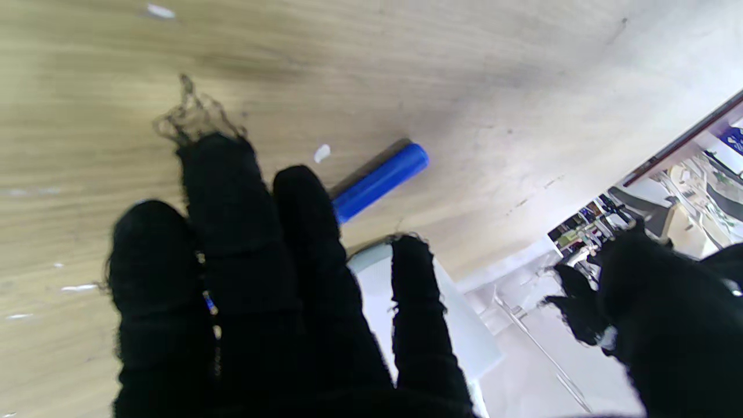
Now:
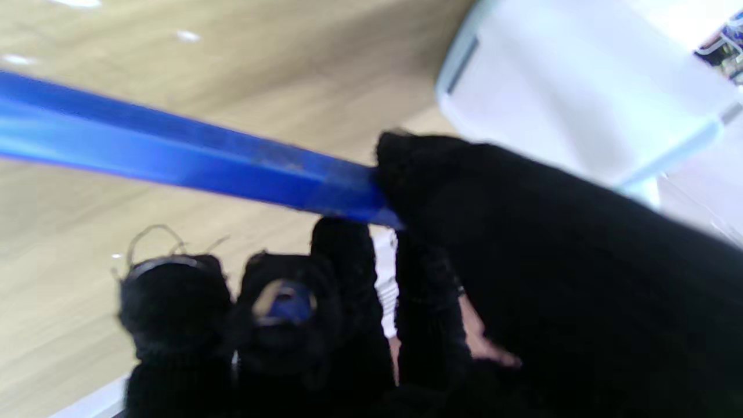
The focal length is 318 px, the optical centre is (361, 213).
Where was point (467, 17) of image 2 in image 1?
[361, 252]
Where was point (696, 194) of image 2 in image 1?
[549, 344]
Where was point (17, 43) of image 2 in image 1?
[24, 311]
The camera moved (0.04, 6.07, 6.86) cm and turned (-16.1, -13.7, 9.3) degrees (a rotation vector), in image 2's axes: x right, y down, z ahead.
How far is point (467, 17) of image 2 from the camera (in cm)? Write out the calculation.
In image 1: (361, 252)
Lens distortion: small
Without the rotation = (361, 252) rotated by (16.1, 13.7, -9.3) degrees = (438, 155)
Shift in y = 155 − 17 = 138 px
Pixels from centre = 155 − 213 = -58 px
Depth = (focal length × move down − pixels from centre × move ahead) ÷ shift = (318 × 6.07 − (-58) × 6.86) ÷ 138 = (1930.26 − (-397.88)) ÷ 138 = 2328.14 ÷ 138 = 16.9 cm
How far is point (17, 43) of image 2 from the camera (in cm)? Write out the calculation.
In image 1: (24, 311)
Lens distortion: too large to triangulate
Estimated depth ≈ 8.0 cm
